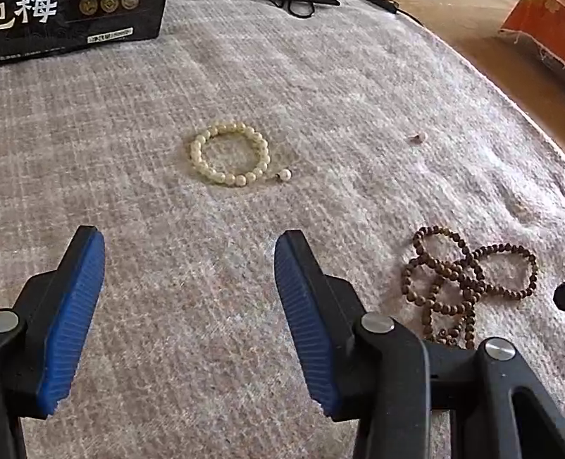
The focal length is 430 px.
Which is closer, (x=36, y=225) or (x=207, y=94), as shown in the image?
(x=36, y=225)

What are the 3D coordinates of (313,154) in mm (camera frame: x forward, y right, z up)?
(333, 25, 57)

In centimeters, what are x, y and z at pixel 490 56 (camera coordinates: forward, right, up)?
(139.2, 80.4, 57.4)

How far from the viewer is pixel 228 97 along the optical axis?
0.35 m

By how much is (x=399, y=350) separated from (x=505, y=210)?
33.5cm

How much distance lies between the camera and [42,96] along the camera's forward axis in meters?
0.29

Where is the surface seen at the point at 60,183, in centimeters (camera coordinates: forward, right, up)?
(25.6, -14.4, 2.6)

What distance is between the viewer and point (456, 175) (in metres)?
0.36

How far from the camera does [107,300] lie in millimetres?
222

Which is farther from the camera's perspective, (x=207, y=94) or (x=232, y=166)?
(x=207, y=94)

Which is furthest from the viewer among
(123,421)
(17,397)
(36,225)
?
(36,225)

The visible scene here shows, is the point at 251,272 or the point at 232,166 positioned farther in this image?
the point at 232,166

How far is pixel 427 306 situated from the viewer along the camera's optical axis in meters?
0.27

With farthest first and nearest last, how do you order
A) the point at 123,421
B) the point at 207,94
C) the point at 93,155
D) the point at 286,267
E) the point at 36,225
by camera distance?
the point at 207,94 > the point at 93,155 > the point at 36,225 > the point at 123,421 > the point at 286,267

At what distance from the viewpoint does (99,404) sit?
0.19m

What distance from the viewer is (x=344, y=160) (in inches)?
13.30

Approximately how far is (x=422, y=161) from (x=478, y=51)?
1313mm

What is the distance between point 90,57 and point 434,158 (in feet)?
1.07

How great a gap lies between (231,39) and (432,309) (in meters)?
0.32

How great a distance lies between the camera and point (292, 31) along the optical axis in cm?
45.5

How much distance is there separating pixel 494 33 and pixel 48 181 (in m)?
1.86

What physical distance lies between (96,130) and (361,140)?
215mm

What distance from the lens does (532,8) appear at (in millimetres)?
1351
